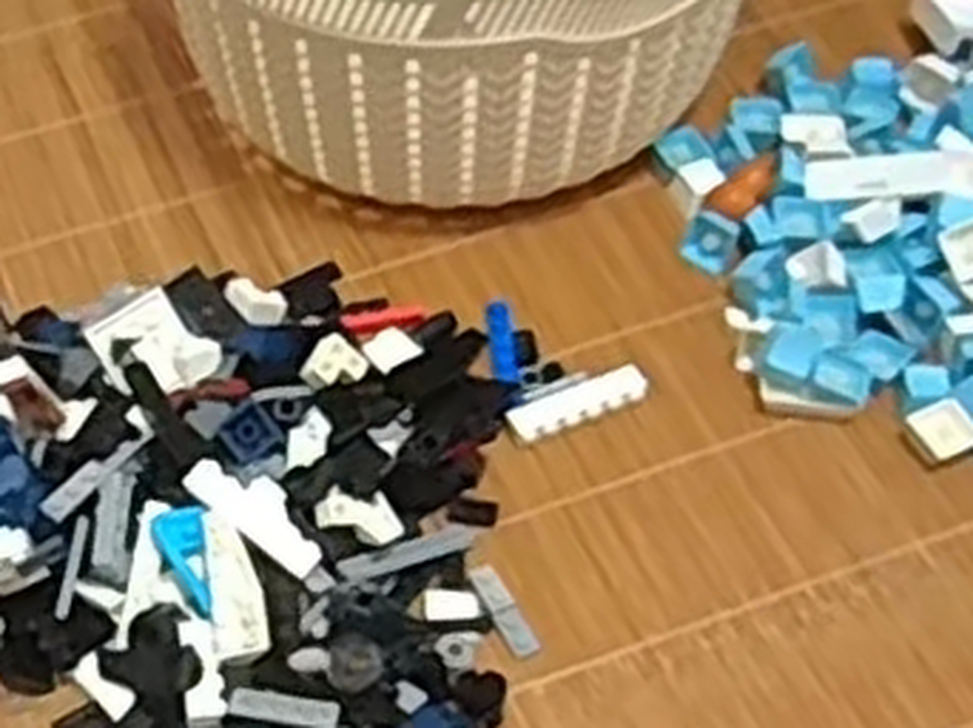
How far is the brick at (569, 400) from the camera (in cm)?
53.8
